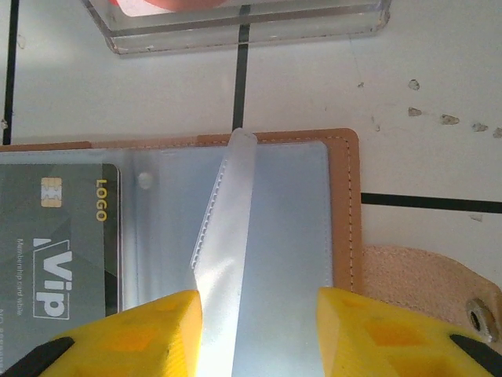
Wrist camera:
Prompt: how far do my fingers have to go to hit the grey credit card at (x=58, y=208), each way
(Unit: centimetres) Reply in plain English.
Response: You'd move 7.6 centimetres left, 1.4 centimetres up and 3.4 centimetres forward.

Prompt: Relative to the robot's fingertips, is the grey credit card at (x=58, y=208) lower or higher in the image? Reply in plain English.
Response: The grey credit card at (x=58, y=208) is higher in the image.

